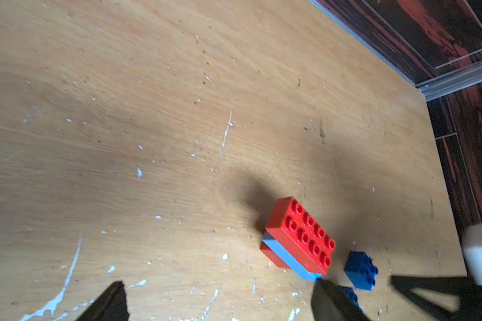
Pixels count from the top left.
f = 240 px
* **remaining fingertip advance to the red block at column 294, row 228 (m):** 0.09
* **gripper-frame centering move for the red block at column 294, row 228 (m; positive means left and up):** -0.07, -0.05
